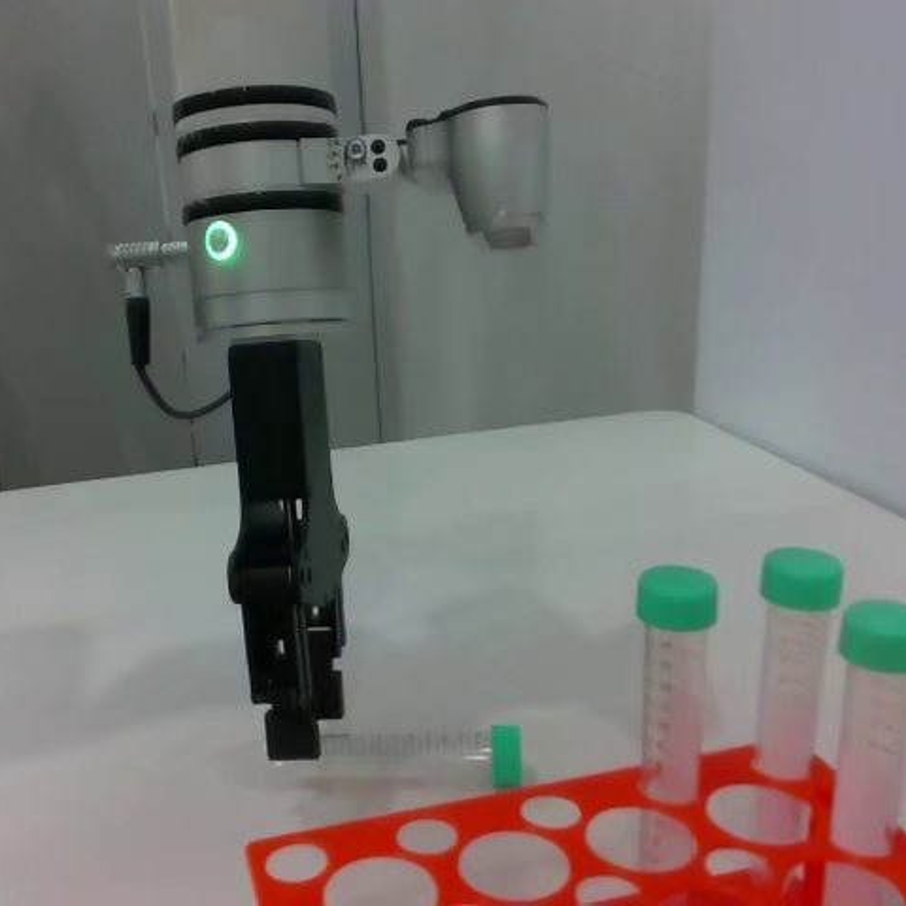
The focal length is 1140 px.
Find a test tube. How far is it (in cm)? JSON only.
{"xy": [803, 580], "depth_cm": 31.8}
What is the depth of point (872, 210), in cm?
68.2
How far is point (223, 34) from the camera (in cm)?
35.1
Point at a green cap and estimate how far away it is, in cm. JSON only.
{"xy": [888, 633], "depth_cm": 28.5}
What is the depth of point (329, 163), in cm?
36.3
